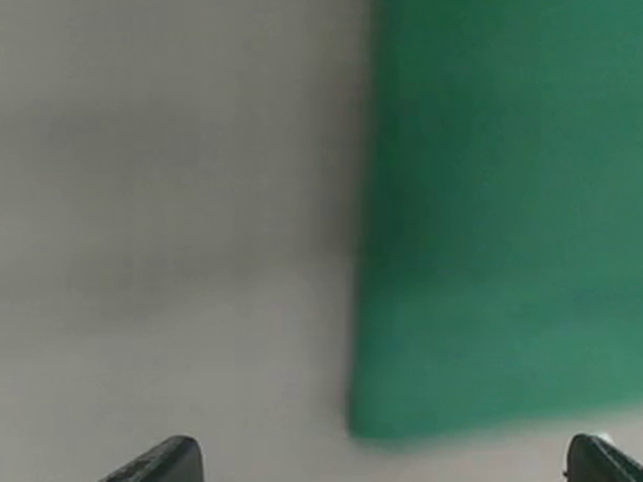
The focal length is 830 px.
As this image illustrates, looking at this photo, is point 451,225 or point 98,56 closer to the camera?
point 98,56

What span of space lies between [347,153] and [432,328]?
1.86 inches

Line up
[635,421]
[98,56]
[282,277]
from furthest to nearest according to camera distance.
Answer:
[635,421] > [282,277] > [98,56]

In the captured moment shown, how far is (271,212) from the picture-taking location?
17.7 cm

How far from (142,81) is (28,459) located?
0.083 metres

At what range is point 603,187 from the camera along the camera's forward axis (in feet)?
0.645

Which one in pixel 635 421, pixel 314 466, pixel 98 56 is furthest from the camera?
pixel 635 421

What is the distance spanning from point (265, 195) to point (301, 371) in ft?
0.147

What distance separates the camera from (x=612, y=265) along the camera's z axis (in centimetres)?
20.7

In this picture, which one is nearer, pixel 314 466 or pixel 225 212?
pixel 225 212

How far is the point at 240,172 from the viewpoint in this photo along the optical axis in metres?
0.172

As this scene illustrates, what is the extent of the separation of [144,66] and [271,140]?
0.028 m

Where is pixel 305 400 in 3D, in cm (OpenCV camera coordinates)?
(-0.4, 3.9, 19.8)

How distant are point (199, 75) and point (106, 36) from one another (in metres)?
0.018

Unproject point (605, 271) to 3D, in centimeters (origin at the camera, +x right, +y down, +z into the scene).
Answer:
(7.3, 0.8, 20.7)

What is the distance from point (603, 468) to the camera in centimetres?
12.0

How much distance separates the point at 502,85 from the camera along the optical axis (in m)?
0.179

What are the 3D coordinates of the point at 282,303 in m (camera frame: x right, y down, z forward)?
(-0.008, 0.014, 0.186)

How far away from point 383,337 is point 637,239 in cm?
7.1

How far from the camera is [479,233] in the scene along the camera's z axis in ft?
0.622

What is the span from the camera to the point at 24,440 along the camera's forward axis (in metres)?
0.177

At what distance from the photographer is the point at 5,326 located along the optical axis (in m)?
0.167

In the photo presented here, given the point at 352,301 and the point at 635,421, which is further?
the point at 635,421
